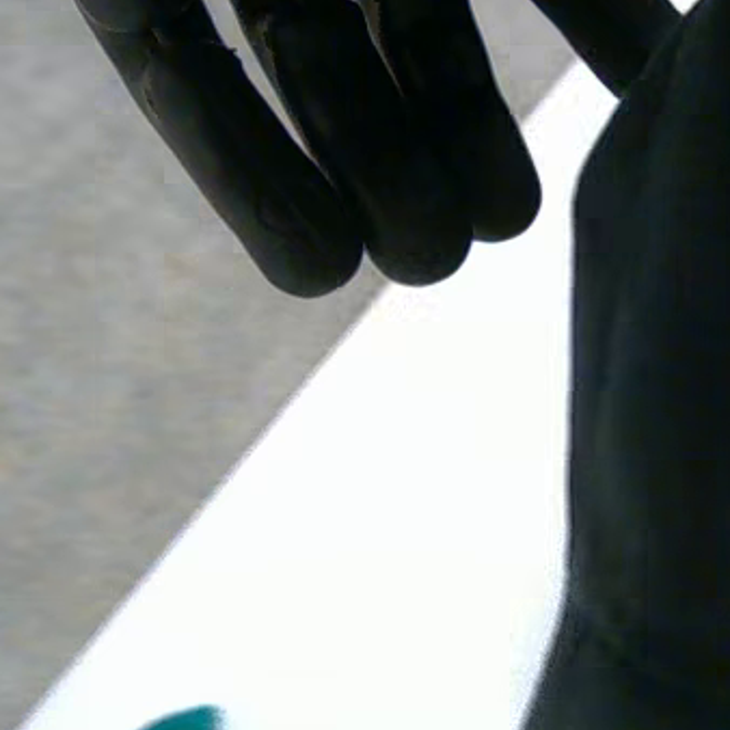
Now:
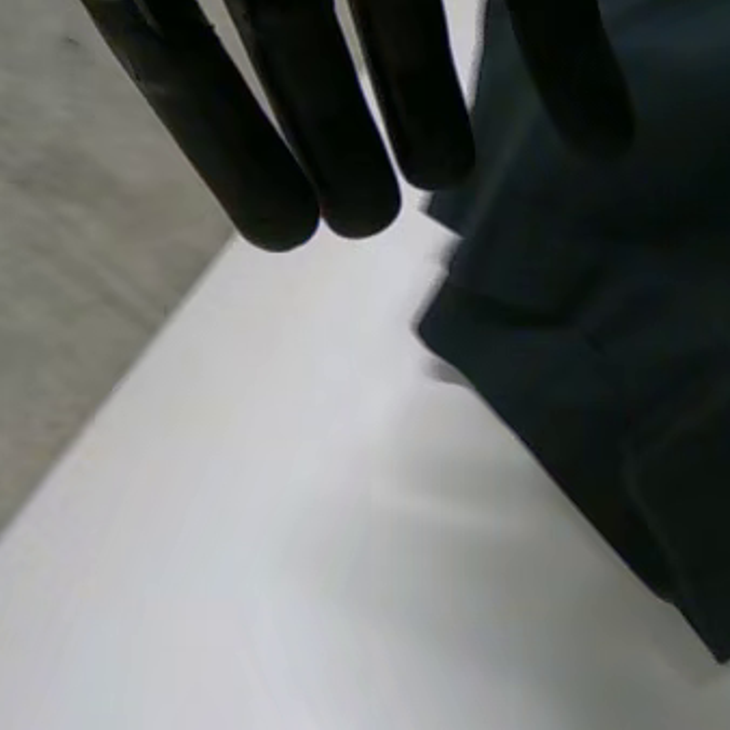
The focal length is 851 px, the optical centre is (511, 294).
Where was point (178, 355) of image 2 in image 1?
[401, 306]
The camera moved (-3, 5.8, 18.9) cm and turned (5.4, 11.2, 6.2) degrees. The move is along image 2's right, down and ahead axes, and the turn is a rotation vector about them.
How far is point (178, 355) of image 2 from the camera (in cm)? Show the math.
Same point in image 1: (401, 306)
Lens distortion: small
With the camera's turn undone = (401, 306) rotated by (-5.4, -11.2, -6.2) degrees = (231, 411)
Disparity in y = 411 - 355 = 56 px
Pixels from centre = 411 - 294 = 117 px
Depth = (focal length * move down - pixels from centre * move ahead) / disparity = (851 * 5.8 - 117 * 18.9) / 56 = (4935.8 - 2211.3) / 56 = 2724.5 / 56 = 48.7 cm
